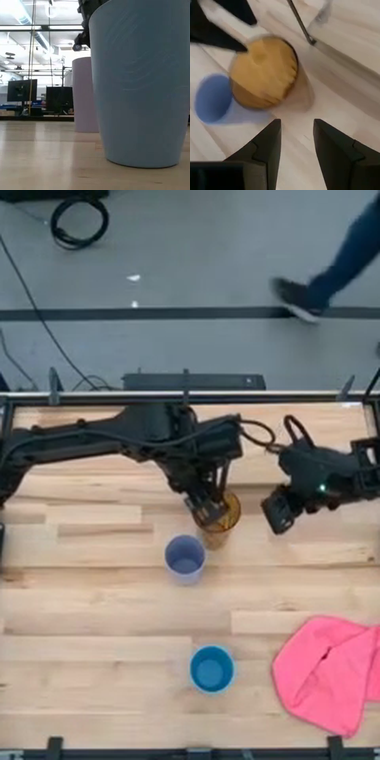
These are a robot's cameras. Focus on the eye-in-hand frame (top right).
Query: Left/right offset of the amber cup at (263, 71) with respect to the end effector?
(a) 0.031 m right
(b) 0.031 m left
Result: b
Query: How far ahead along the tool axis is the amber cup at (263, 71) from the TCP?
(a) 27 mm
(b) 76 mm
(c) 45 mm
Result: b
